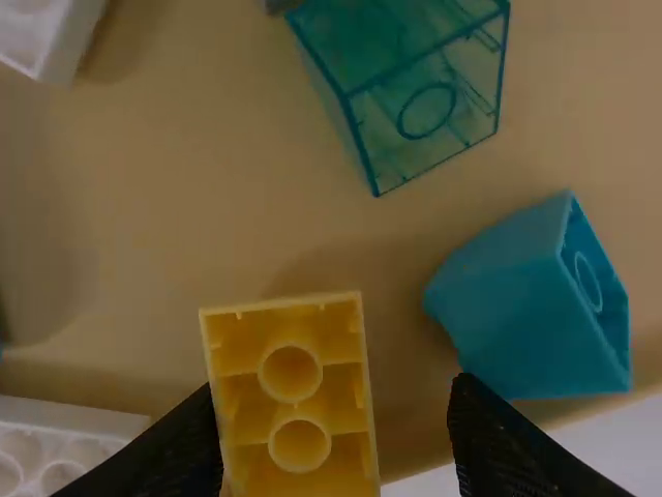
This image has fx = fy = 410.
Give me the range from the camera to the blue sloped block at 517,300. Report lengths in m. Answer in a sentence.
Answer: Along the camera's viewing axis, the blue sloped block at 517,300 is 0.078 metres out.
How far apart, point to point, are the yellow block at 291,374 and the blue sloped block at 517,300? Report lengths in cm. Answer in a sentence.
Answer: The yellow block at 291,374 and the blue sloped block at 517,300 sit about 4.7 centimetres from each other.
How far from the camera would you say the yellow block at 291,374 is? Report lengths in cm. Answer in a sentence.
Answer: Looking through the camera, the yellow block at 291,374 is about 8.2 centimetres away.
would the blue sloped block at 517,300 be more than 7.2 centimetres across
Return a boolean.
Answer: False
